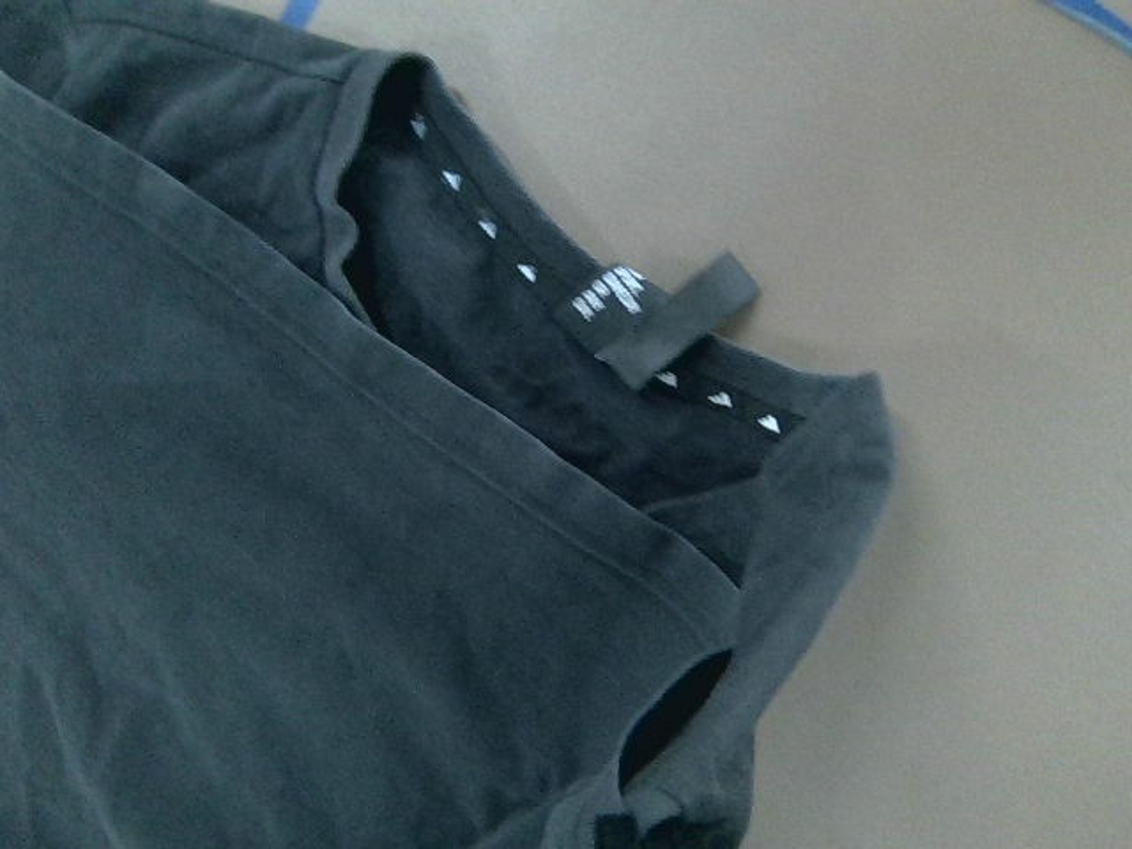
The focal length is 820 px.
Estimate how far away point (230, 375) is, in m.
0.279
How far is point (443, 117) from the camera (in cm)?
27.3
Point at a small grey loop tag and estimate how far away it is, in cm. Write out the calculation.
Position in the image: (720, 290)
Endpoints: (615, 372), (745, 271)
Span in pixels = sqrt((745 - 615)^2 + (372 - 271)^2) = 165 px
Actual span ≈ 5.4 cm
Distance from the camera = focal length * actual span / span in pixels = 820 * 5.4 / 165 = 26.8 cm
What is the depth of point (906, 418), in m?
0.264
